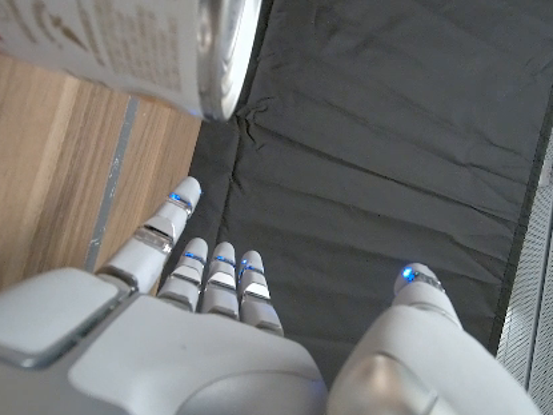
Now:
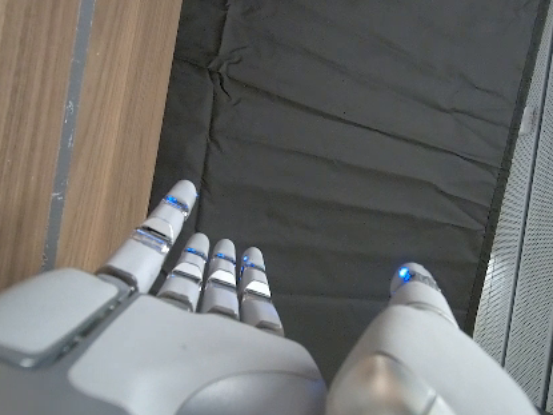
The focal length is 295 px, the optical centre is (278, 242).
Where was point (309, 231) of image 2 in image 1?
[323, 273]
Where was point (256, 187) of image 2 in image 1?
[273, 227]
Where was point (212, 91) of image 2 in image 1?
[238, 136]
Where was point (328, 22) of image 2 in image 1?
[351, 78]
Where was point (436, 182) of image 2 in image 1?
[452, 233]
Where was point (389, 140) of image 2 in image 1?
[406, 190]
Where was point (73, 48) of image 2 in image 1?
[125, 113]
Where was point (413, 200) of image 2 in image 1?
[428, 250]
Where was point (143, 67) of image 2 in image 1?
[179, 119]
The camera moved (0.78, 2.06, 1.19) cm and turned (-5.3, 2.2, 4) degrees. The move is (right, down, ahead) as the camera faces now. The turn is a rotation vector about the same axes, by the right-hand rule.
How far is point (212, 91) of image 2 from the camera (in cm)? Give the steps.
Match in image 1: (238, 136)
Lens distortion: small, but non-square pixels can throw off triangulation
Estimated depth ~ 58.1 cm
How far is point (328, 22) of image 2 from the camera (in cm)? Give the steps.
Match in image 1: (351, 78)
Lens distortion: small, but non-square pixels can throw off triangulation
Estimated depth ~ 64.6 cm
